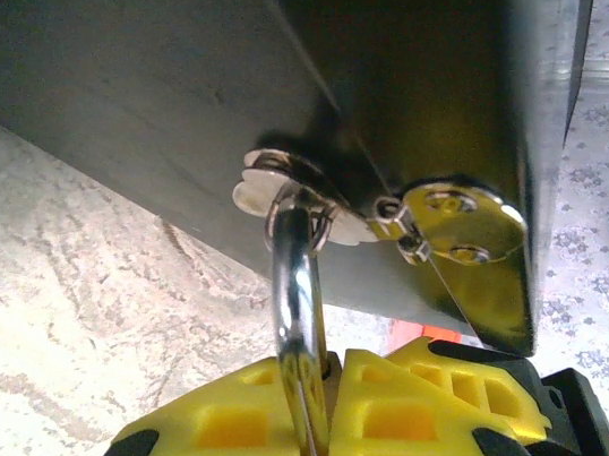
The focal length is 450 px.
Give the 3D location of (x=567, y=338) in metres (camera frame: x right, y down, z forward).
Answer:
(0.397, 0.167, 0.670)

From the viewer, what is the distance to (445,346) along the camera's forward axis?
13.8 centimetres

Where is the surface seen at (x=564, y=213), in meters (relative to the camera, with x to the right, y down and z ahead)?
(0.430, -0.025, 0.730)

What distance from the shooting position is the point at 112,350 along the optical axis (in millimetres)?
131

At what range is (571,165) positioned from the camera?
748 mm

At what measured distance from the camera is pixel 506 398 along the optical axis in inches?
5.12

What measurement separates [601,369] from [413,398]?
0.722 m

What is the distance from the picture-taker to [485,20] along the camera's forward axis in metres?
0.032

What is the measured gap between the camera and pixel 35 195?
10.3 centimetres

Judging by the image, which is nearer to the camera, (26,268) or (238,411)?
(238,411)

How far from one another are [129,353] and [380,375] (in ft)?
0.290

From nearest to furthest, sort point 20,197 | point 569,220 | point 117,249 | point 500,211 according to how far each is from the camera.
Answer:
point 500,211, point 20,197, point 117,249, point 569,220

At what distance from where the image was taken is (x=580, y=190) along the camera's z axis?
73.0 cm

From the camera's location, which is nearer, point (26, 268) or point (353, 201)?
point (353, 201)

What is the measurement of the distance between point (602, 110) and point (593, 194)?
156 mm

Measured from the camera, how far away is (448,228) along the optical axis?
61 millimetres

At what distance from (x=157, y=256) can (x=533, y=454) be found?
128 millimetres

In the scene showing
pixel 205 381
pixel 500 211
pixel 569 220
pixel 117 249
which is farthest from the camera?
pixel 569 220

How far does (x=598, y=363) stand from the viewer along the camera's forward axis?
644mm

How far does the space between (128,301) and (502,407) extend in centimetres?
11.4

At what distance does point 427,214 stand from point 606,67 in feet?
2.906

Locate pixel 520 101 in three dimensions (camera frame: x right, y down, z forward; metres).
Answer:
(0.019, -0.011, 0.039)

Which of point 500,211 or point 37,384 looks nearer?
point 500,211
